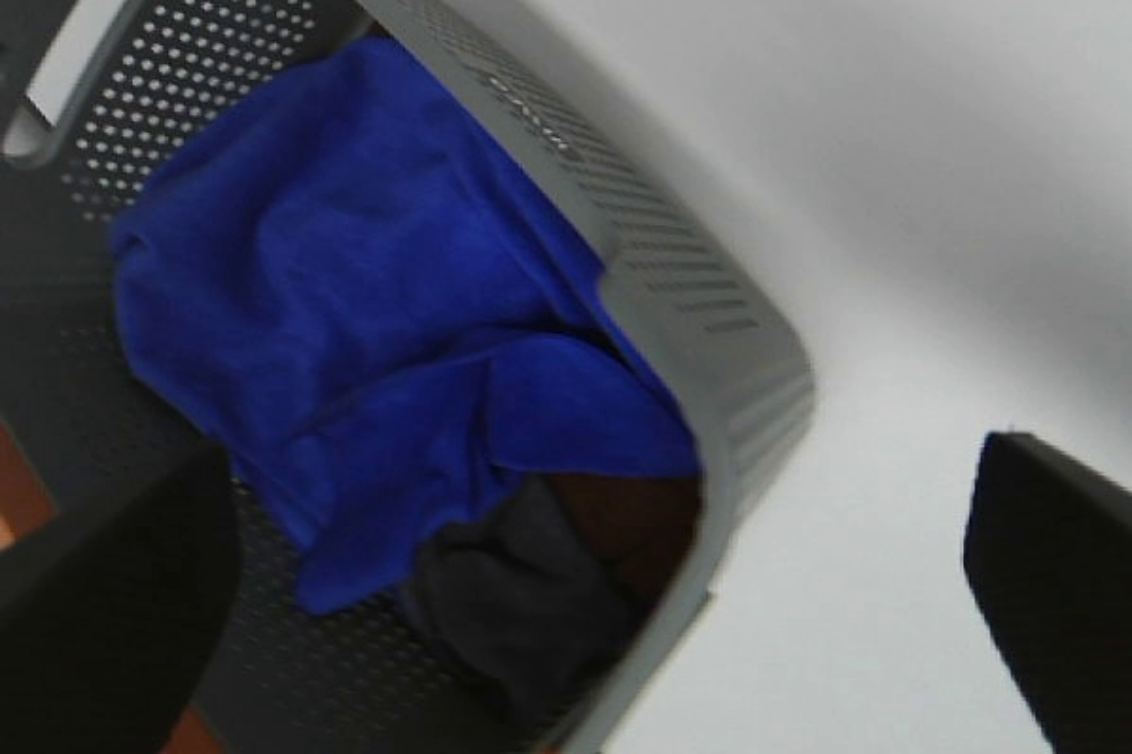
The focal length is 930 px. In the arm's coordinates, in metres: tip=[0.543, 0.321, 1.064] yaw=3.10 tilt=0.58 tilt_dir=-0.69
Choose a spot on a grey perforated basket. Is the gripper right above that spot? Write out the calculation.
Grey perforated basket: at (665, 251)
Going straight down, the gripper lands at: (931, 320)
Error right in the image: about -0.090 m
Error up in the image: about 0.028 m
Image right, in the arm's axes = (cos(yaw), sin(yaw)) = (cos(3.10), sin(3.10)) = (-0.999, 0.042)
Image up, in the arm's axes = (-sin(yaw), cos(yaw)) = (-0.042, -0.999)
Move = error right * image right + error up * image up = -0.090 * (-0.999, 0.042) + 0.028 * (-0.042, -0.999) = (0.089, -0.032) m
Goal = tip + move = (0.543, 0.321) + (0.089, -0.032) = (0.632, 0.289) m
Length of the move = sqrt(0.089^2 + (-0.032)^2) = 0.095 m
Lined up (within 0.02 m)? 0.095 >= 0.02, so no
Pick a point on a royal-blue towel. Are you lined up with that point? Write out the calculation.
Royal-blue towel: at (371, 328)
Going straight down, the gripper lands at: (931, 320)
Error right in the image: about -0.252 m
Error up in the image: about -0.013 m
Image right, in the arm's axes = (cos(yaw), sin(yaw)) = (cos(3.10), sin(3.10)) = (-0.999, 0.042)
Image up, in the arm's axes = (-sin(yaw), cos(yaw)) = (-0.042, -0.999)
Move = error right * image right + error up * image up = -0.252 * (-0.999, 0.042) + (-0.013) * (-0.042, -0.999) = (0.252, 0.002) m
Goal = tip + move = (0.543, 0.321) + (0.252, 0.002) = (0.795, 0.323) m
Length of the move = sqrt(0.252^2 + 0.002^2) = 0.252 m
Lined up (within 0.02 m)? 0.252 >= 0.02, so no
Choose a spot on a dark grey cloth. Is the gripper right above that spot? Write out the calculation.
Dark grey cloth: at (519, 603)
Going straight down, the gripper lands at: (931, 320)
Error right in the image: about -0.168 m
Error up in the image: about -0.135 m
Image right, in the arm's axes = (cos(yaw), sin(yaw)) = (cos(3.10), sin(3.10)) = (-0.999, 0.042)
Image up, in the arm's axes = (-sin(yaw), cos(yaw)) = (-0.042, -0.999)
Move = error right * image right + error up * image up = -0.168 * (-0.999, 0.042) + (-0.135) * (-0.042, -0.999) = (0.174, 0.128) m
Goal = tip + move = (0.543, 0.321) + (0.174, 0.128) = (0.717, 0.449) m
Length of the move = sqrt(0.174^2 + 0.128^2) = 0.216 m
Lined up (within 0.02 m)? 0.216 >= 0.02, so no
